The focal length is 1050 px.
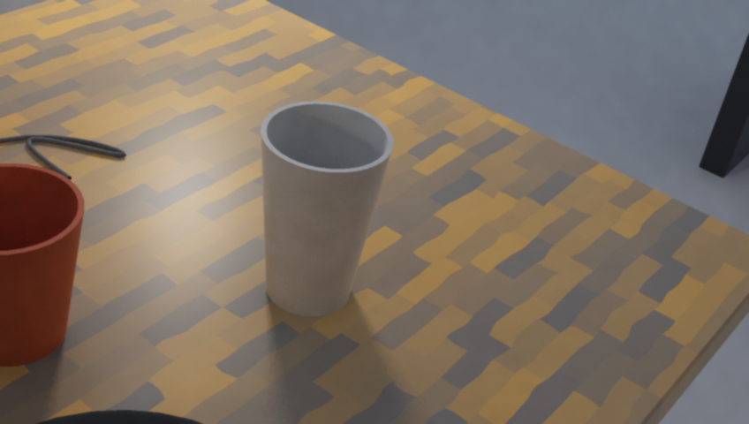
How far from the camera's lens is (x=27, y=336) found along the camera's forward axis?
1.762ft

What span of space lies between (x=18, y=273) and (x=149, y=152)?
235 millimetres

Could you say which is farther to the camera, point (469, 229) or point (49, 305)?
point (469, 229)

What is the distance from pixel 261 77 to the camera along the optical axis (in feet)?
2.741

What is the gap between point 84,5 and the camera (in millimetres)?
895

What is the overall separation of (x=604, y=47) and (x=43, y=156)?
2.123 metres

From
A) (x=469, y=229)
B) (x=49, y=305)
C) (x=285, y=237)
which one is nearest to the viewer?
(x=49, y=305)

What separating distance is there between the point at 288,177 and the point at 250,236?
125mm

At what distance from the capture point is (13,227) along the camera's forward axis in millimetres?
566

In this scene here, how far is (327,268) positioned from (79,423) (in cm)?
16.0

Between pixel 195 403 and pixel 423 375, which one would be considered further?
pixel 423 375

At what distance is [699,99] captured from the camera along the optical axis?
246.7 cm

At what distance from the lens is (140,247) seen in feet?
2.106

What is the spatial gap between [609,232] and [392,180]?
155 mm

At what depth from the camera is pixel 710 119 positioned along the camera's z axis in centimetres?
239.1

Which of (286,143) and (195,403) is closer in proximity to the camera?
(195,403)

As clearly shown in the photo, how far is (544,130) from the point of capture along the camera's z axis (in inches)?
88.51

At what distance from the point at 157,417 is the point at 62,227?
12.1 cm

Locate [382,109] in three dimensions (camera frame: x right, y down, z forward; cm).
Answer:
(0.6, -8.0, 81.9)

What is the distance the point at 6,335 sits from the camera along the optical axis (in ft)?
1.742

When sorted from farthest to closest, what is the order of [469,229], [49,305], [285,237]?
1. [469,229]
2. [285,237]
3. [49,305]

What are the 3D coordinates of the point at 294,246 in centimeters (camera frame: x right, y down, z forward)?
(-4.4, 1.9, 57.8)

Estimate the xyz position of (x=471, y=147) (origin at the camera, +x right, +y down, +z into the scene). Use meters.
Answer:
(0.073, -0.048, 0.791)
